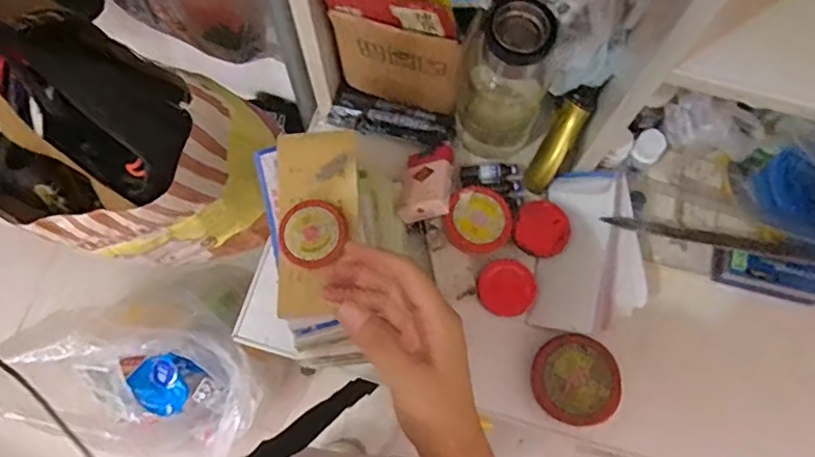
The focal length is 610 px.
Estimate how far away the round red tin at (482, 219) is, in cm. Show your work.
Opposite edges: (443, 219), (513, 219)
Actual size ≈ 7.7 cm
Size in pixels = 513 - 443 = 70 px
Distance from the camera = focal length * actual size / size in pixels = 610 * 7.7 / 70 = 67.1 cm
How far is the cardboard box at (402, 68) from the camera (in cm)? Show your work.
Opposite edges: (327, 14), (461, 49)
Actual size ≈ 13.8 cm
Size in pixels = sqrt((461 - 327)^2 + (49 - 14)^2) = 138 px
Distance from the camera = focal length * actual size / size in pixels = 610 * 13.8 / 138 = 61.0 cm
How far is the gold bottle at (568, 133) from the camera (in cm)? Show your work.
Opposite edges: (588, 86), (532, 193)
Actual size ≈ 13.1 cm
Size in pixels = sqrt((588 - 532)^2 + (193 - 86)^2) = 121 px
Distance from the camera = focal length * actual size / size in pixels = 610 * 13.1 / 121 = 66.0 cm
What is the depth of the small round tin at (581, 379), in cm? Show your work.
Opposite edges: (577, 334), (577, 426)
Actual size ≈ 9.5 cm
Size in pixels = 426 - 334 = 92 px
Distance from the camera = focal length * actual size / size in pixels = 610 * 9.5 / 92 = 63.0 cm
